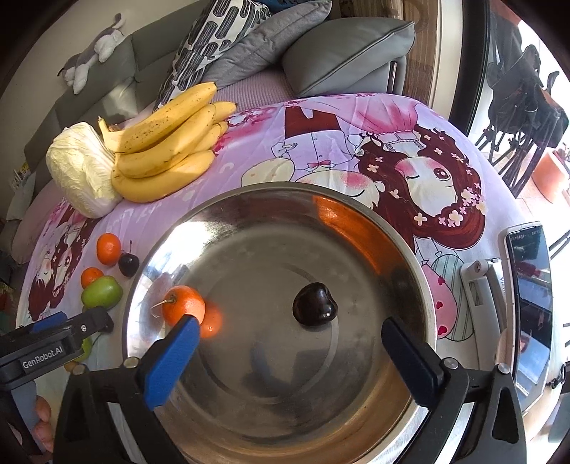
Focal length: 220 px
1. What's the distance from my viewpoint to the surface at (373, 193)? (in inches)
7.7 inches
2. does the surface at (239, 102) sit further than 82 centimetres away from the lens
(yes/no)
no
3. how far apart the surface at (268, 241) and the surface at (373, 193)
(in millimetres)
110 millimetres
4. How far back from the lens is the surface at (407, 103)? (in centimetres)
29.1 centimetres
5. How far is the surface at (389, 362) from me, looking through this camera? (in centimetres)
12.3 centimetres
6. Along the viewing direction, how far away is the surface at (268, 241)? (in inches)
7.6 inches
